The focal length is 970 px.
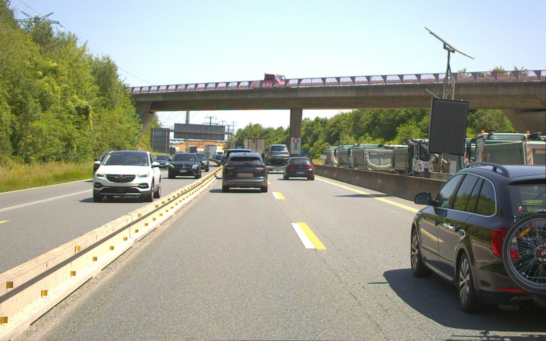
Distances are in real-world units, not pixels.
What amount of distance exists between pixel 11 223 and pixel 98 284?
9.75 meters

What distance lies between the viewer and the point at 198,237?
17695 millimetres

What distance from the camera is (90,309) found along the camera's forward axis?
945cm

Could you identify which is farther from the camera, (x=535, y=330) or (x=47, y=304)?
(x=47, y=304)

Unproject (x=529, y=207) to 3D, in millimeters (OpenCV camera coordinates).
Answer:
(2013, 312, 7594)

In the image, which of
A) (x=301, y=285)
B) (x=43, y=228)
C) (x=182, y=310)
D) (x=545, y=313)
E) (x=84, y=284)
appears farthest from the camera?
(x=43, y=228)

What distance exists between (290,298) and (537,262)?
3.04 m

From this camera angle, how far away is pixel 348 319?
9035mm

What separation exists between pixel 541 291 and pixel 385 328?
167 centimetres

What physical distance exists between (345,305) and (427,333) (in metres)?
1.58

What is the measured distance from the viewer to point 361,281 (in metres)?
11.7

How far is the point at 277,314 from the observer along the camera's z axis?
9.28 metres

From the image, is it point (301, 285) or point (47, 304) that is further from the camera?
point (301, 285)

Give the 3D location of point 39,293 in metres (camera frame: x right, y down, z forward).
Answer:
(-2.09, 1.13, 8.82)

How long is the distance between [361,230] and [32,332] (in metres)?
12.5

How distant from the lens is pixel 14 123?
4883 centimetres

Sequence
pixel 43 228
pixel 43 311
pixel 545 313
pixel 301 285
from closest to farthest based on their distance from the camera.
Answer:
pixel 545 313, pixel 43 311, pixel 301 285, pixel 43 228

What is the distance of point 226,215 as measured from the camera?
24001mm

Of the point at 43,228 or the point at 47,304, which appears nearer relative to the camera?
the point at 47,304

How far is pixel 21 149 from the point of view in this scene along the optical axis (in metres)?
56.4

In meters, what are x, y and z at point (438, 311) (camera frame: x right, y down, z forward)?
(1.67, 1.44, 9.74)

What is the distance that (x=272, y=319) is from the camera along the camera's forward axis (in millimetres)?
9021

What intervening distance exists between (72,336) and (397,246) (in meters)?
9.22
